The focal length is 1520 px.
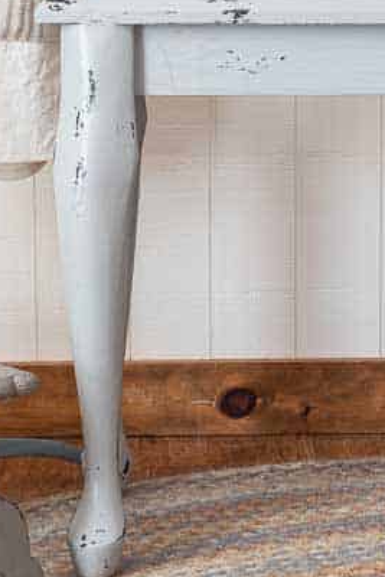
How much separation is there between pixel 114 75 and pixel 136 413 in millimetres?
708

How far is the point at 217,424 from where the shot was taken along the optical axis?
6.38ft

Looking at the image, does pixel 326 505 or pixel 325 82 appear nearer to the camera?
pixel 325 82

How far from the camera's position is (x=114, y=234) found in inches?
53.6

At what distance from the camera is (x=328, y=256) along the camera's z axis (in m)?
1.92

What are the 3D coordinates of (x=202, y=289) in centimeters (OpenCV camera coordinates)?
(1, 0, 193)

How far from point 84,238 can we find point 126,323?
0.10 m

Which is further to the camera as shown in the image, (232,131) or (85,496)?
(232,131)

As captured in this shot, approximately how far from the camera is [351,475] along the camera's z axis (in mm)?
1744

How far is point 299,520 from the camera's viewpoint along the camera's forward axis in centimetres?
159

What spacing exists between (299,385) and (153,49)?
711mm

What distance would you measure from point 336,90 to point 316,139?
574 mm

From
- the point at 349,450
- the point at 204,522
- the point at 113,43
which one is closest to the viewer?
the point at 113,43

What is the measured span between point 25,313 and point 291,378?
1.14ft

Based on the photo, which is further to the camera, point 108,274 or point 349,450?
point 349,450

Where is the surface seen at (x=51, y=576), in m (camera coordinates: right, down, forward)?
(-0.13, 0.27, 1.45)

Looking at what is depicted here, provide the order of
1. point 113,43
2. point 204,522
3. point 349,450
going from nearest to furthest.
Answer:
point 113,43 < point 204,522 < point 349,450

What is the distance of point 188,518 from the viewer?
1609 millimetres

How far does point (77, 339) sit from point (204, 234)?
1.83 ft

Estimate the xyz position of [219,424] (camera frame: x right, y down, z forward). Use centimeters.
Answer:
(4, 17, 195)

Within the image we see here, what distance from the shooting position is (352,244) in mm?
1915

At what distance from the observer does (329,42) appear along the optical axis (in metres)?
1.31

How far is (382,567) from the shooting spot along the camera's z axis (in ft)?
4.75
